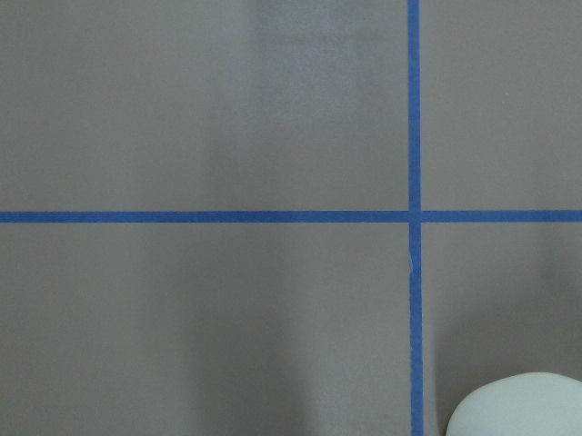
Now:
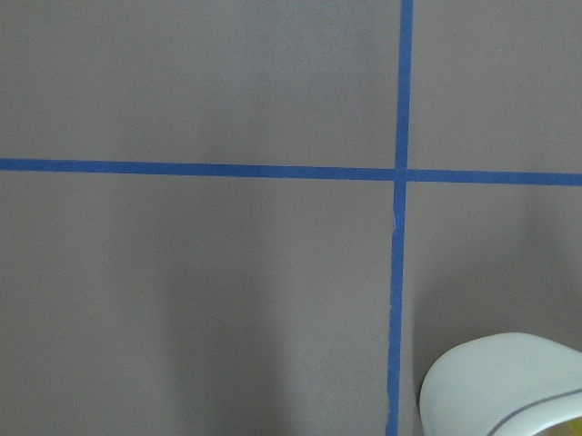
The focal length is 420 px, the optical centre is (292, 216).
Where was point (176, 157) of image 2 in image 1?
[196, 205]
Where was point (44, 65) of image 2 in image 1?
[69, 122]
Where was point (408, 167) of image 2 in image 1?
[422, 209]
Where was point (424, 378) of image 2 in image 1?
[448, 422]
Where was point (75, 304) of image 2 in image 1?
[98, 352]
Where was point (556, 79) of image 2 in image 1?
[563, 119]
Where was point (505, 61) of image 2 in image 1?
[511, 104]
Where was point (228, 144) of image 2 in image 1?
[246, 192]
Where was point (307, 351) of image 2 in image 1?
[329, 396]
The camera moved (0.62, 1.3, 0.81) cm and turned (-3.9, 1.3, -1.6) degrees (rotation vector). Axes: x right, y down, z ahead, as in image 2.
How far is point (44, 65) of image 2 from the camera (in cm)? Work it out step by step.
Same point in image 1: (69, 122)
Lens distortion: small
With the camera's turn undone = (69, 122) rotated by (3.9, -1.3, 1.6) degrees = (56, 84)
Disparity in y = 84 − 65 = 19 px
Pixels from centre = 84 − 216 = -132 px
Depth = (focal length × move down − pixels from centre × move ahead) ÷ disparity = (420 × 1.3 − (-132) × 0.81) ÷ 19 = (546 − (-106.92)) ÷ 19 = 652.92 ÷ 19 = 34.4 cm
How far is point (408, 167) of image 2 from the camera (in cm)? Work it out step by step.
Same point in image 1: (422, 209)
Lens distortion: small
With the camera's turn undone = (422, 209) rotated by (3.9, -1.3, 1.6) degrees = (413, 184)
Disparity in y = 184 − 167 = 17 px
Pixels from centre = 184 − 216 = -32 px
Depth = (focal length × move down − pixels from centre × move ahead) ÷ disparity = (420 × 1.3 − (-32) × 0.81) ÷ 17 = (546 − (-25.92)) ÷ 17 = 571.92 ÷ 17 = 33.6 cm
